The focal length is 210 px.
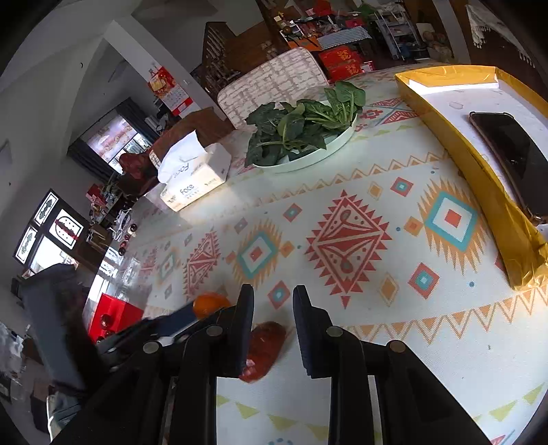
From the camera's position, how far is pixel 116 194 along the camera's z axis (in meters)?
3.00

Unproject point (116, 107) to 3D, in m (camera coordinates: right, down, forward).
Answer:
(-4.993, -4.180, 4.466)

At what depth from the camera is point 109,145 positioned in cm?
439.0

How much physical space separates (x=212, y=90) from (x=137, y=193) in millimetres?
2137

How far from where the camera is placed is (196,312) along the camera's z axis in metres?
0.17

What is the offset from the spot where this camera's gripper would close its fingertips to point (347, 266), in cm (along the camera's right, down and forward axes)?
(5.7, -1.3, 2.2)

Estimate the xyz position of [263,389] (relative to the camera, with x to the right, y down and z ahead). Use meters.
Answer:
(-0.005, 0.114, 0.127)

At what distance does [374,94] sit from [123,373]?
1.447 ft

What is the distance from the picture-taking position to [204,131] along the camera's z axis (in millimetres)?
789

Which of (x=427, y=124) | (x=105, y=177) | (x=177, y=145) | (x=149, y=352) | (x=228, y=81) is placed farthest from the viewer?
(x=105, y=177)

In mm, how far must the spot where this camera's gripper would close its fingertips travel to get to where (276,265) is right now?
62

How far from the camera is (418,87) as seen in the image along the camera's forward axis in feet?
0.64

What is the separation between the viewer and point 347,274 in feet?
0.48

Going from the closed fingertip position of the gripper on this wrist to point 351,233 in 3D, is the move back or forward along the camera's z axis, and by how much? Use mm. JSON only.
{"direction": "forward", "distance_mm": 35}

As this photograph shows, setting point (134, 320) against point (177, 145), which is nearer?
point (134, 320)

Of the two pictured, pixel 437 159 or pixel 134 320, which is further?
pixel 134 320

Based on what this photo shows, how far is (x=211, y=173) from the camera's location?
0.34 m

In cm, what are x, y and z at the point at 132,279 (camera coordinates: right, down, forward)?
(-30.5, 9.4, 38.5)

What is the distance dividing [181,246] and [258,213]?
0.15 metres

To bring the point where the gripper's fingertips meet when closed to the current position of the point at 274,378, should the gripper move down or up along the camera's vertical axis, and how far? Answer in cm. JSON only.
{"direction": "down", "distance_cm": 6.7}

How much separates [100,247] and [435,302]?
523.1 cm

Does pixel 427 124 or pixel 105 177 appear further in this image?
pixel 105 177

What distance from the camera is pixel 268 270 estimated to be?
193 mm

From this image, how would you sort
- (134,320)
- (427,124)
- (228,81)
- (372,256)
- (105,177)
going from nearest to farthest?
1. (372,256)
2. (427,124)
3. (134,320)
4. (228,81)
5. (105,177)

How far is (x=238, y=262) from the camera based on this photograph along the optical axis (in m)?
0.22

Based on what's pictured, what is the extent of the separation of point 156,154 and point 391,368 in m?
1.16

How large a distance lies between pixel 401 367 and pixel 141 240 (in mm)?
580
